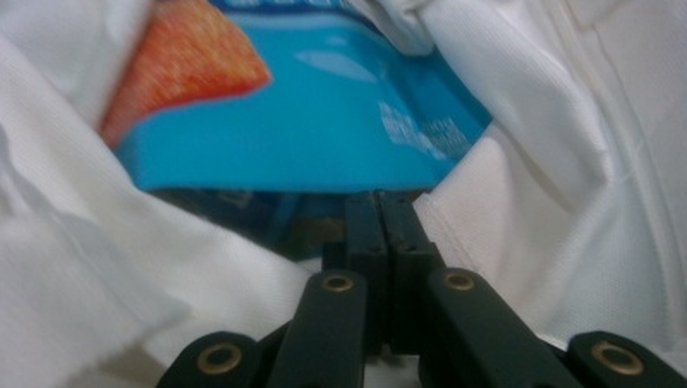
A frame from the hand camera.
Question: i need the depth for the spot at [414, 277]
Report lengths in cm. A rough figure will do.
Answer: 8

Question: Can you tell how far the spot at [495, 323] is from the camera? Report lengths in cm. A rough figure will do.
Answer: 6

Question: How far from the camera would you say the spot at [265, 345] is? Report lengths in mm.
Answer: 60

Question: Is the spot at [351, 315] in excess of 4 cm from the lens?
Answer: yep

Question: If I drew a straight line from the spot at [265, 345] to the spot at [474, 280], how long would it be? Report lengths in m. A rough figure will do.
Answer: 0.04

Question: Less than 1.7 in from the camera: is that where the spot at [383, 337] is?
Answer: nope

